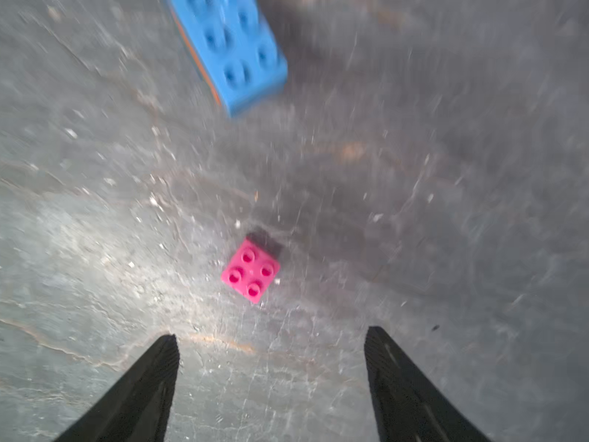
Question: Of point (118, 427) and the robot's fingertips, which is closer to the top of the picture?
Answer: The robot's fingertips.

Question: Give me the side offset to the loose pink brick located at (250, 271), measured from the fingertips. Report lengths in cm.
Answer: 1.2 left

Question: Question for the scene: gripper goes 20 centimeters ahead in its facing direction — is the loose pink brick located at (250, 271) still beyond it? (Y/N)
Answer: N.

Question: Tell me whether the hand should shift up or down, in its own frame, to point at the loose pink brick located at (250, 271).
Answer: down

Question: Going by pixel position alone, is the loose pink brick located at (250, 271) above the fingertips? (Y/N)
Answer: Y.

